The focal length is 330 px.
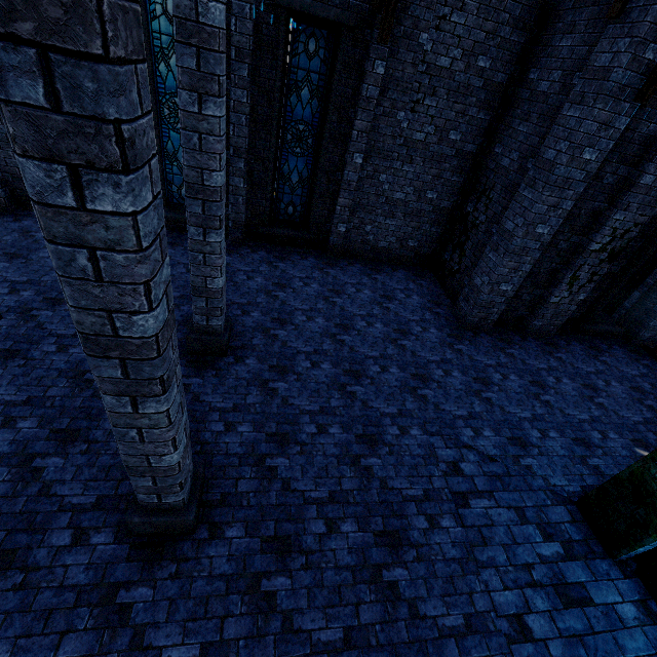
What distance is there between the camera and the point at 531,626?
13.3ft

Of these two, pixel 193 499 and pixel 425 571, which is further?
pixel 425 571

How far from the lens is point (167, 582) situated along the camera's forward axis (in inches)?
144

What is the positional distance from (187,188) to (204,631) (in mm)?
5174

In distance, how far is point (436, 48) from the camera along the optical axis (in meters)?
7.52

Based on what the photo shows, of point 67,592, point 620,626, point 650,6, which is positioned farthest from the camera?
point 650,6

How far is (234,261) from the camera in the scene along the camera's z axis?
9141mm

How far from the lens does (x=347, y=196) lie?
30.8 ft

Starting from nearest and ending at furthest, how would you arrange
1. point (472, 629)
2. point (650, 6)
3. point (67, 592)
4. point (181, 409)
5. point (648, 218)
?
1. point (181, 409)
2. point (67, 592)
3. point (472, 629)
4. point (650, 6)
5. point (648, 218)

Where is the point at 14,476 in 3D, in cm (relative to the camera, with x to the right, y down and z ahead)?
(-395, 187, 414)

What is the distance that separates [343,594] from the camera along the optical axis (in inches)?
153

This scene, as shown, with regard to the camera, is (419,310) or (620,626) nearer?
(620,626)

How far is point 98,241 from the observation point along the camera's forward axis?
170cm

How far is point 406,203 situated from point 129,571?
9.96 metres

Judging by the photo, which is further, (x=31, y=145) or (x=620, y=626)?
(x=620, y=626)

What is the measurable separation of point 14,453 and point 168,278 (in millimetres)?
4188

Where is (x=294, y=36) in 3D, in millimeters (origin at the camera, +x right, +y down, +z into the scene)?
(-780, -6623, 7449)

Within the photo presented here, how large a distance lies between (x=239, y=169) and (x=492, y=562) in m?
9.62

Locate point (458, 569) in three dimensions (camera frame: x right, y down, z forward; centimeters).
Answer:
(172, 319, 435)

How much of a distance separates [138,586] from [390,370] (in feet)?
17.1

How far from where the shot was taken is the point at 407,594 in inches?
158

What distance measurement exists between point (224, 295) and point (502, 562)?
5828 millimetres

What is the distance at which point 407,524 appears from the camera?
4664mm
